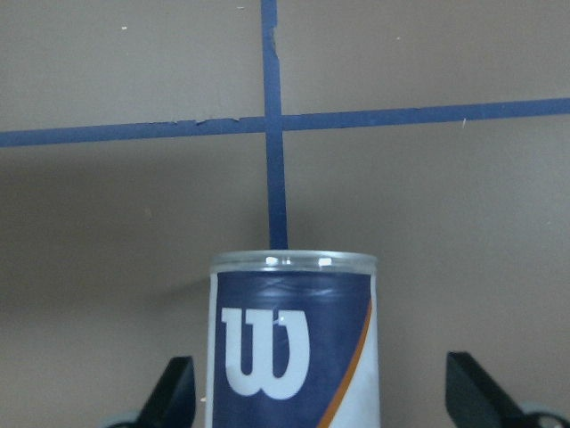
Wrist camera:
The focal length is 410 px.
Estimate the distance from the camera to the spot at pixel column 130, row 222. 23.5 centimetres
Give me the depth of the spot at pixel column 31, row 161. 24.6 centimetres
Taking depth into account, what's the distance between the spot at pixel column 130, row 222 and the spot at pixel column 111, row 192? 2.2 centimetres
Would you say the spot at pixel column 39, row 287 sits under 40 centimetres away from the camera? yes
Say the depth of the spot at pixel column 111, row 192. 23.9 centimetres
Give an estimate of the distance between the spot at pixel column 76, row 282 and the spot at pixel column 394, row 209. 18.2 centimetres
